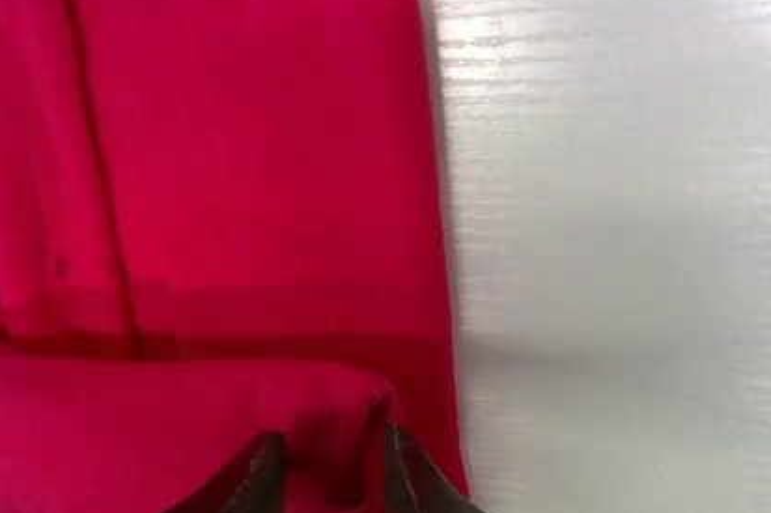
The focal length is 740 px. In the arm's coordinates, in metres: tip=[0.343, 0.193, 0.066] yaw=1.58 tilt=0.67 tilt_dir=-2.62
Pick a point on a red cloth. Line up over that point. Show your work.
Red cloth: pixel (99, 157)
Where the gripper would land: (355, 422)
Gap right in the image: about -0.073 m
Gap up in the image: about 0.056 m
Image right, in the arm's axes = (cos(yaw), sin(yaw)) = (cos(1.58), sin(1.58)) = (-0.009, 1.000)
Image up, in the arm's axes = (-sin(yaw), cos(yaw)) = (-1.000, -0.009)
Move = gap right * image right + gap up * image up = -0.073 * (-0.009, 1.000) + 0.056 * (-1.000, -0.009) = (-0.055, -0.074) m
Target = tip + move = (0.343, 0.193) + (-0.055, -0.074) = (0.288, 0.119) m
Distance to move = sqrt((-0.055)^2 + (-0.074)^2) = 0.092 m
Lined up before moving (within 0.02 m)? 0.092 >= 0.02, so no
